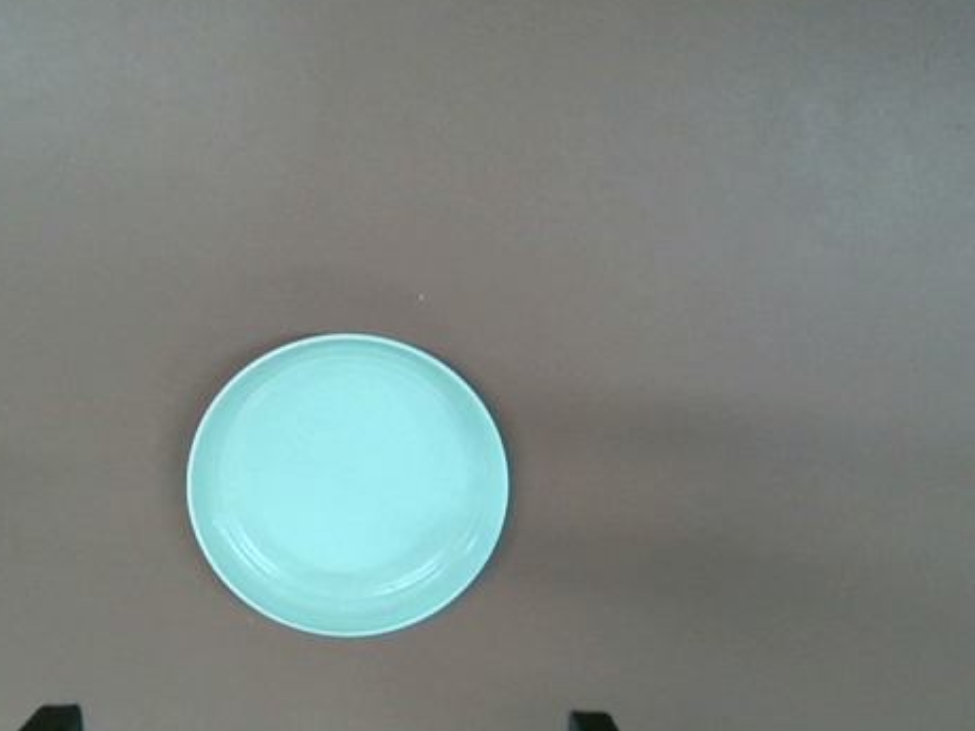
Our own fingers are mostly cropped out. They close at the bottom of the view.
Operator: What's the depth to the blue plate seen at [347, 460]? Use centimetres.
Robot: 52.8 centimeters.
